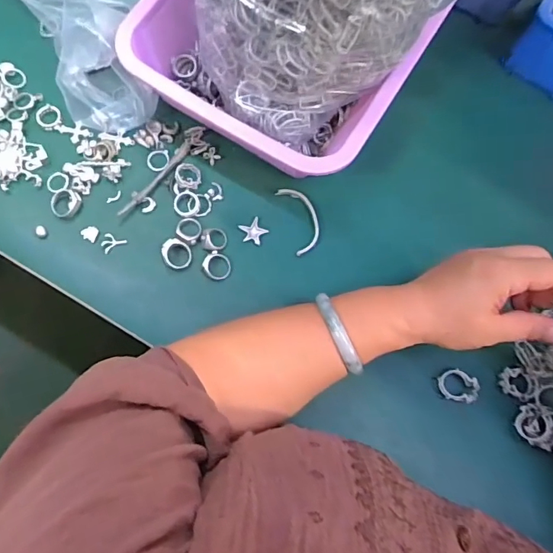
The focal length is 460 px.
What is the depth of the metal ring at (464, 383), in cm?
39.3
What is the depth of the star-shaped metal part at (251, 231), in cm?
42.6
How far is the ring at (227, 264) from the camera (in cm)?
41.7
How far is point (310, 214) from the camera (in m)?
0.42
